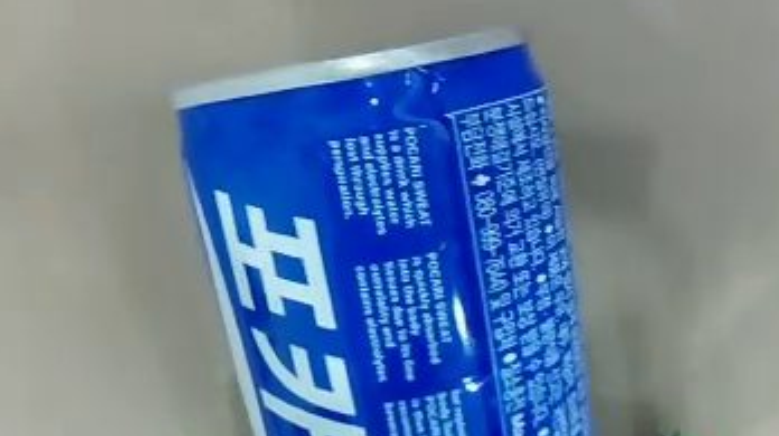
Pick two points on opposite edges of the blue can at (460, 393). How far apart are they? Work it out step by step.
True span ≈ 4.8 cm
Endpoints: (253, 430), (584, 372)
Span in the image = √((584 - 253)² + (430 - 372)²) = 336 px
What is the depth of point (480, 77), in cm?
9.7
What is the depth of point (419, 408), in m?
0.100
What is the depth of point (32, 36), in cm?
14.5
